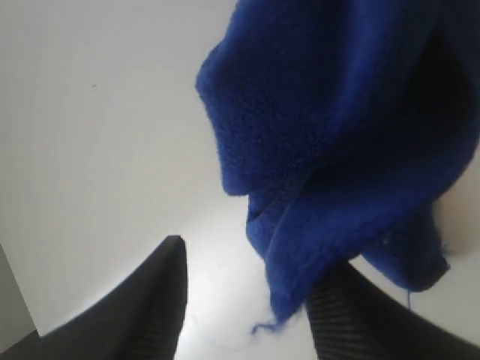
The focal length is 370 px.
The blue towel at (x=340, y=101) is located 58 mm from the end effector's fingertips.
